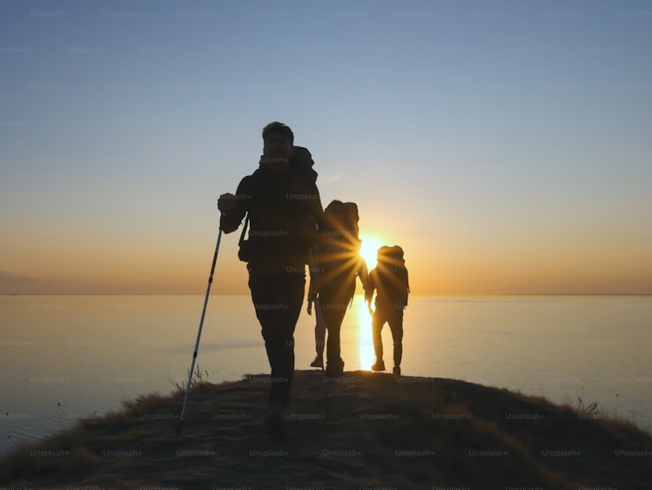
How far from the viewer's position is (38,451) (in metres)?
7.11

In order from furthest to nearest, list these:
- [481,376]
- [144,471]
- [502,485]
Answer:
[481,376], [502,485], [144,471]

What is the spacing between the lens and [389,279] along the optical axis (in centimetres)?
1342

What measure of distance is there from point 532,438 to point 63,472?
835cm

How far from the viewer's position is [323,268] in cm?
1060

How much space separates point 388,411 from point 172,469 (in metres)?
3.67

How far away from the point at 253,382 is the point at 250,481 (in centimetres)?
597

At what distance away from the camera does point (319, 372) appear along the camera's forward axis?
12.7 m

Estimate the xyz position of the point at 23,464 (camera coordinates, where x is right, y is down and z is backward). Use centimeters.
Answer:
(-329, 238, -653)

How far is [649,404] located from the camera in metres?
28.0

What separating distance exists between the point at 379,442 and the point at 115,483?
10.7 ft

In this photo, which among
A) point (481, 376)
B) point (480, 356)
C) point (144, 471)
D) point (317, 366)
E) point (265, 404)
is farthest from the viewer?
point (480, 356)

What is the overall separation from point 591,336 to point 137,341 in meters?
50.3

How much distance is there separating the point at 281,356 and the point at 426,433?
2.68 m

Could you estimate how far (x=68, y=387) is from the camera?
28.8 metres

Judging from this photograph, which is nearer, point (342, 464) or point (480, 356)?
point (342, 464)

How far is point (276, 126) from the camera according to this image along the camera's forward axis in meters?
6.94

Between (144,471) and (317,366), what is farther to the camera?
(317,366)

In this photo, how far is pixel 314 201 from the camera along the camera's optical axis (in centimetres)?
716

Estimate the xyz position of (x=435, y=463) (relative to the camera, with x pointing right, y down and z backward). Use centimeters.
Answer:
(132, 264, -745)

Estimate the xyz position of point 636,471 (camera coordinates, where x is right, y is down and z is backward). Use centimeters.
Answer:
(516, 376, -1038)

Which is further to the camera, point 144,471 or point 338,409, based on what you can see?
point 338,409

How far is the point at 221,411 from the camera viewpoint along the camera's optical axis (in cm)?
867
